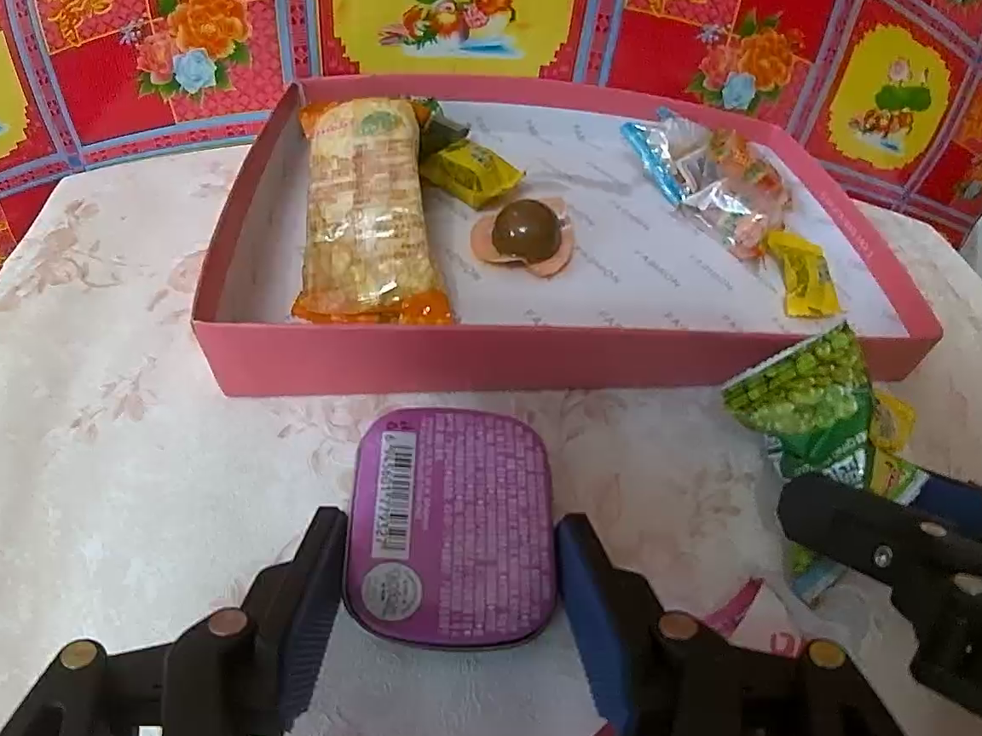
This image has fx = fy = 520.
The chocolate ball width?

I'd say 25 millimeters.

Work out which of the chocolate ball and the pink box is closer to the camera.

The pink box, I think.

Could a parallel gripper set to 30 millimeters close around the purple tin?

no

